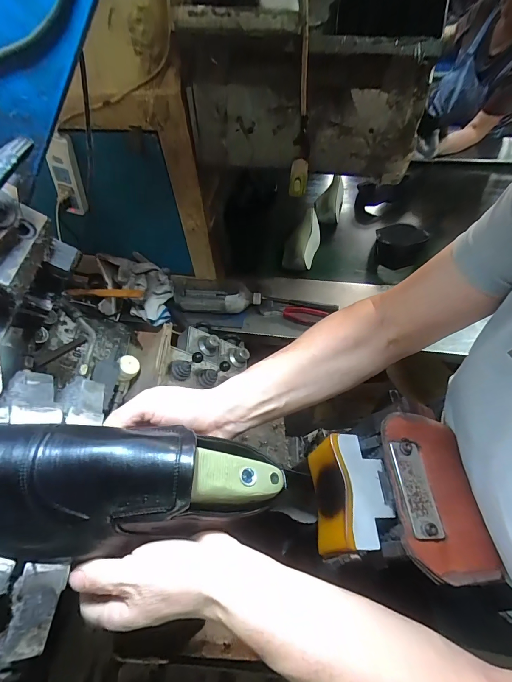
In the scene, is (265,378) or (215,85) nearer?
(265,378)

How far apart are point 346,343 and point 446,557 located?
0.21 metres

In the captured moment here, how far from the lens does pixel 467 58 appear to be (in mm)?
1506

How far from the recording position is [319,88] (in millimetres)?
546

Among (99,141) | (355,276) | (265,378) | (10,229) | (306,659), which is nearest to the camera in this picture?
(306,659)

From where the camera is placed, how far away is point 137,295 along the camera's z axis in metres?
0.81

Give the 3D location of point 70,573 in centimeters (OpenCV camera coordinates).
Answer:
(-14.6, 18.3, 26.2)

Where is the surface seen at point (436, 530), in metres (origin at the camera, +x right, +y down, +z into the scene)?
(0.156, 0.164, 0.288)

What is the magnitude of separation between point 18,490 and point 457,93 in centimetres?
215.5

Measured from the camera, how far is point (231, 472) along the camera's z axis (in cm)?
27.9

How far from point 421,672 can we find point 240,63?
0.74 meters

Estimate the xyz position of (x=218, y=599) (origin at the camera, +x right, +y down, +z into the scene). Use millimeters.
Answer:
(-27, 186, 238)

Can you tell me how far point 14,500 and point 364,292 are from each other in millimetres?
910

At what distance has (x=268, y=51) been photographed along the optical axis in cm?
51.5

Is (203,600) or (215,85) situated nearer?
(203,600)

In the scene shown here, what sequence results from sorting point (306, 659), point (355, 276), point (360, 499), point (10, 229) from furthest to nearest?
point (355, 276) → point (360, 499) → point (10, 229) → point (306, 659)

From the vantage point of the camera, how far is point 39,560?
0.819 ft

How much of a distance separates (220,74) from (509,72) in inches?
61.79

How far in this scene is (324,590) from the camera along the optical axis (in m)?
0.28

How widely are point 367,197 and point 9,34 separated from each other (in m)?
1.28

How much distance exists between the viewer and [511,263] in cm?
28.6

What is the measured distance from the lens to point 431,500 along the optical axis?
310 millimetres
